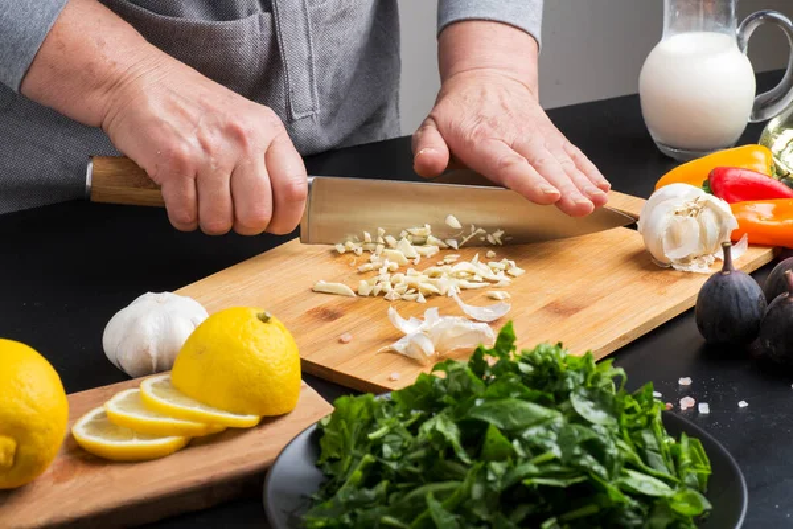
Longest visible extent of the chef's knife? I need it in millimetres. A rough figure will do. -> Around 330 mm
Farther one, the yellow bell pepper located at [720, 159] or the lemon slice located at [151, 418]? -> The yellow bell pepper
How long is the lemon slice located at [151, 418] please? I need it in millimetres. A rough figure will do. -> Around 56 mm
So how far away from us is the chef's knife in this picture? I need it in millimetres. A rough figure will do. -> Around 1059 mm
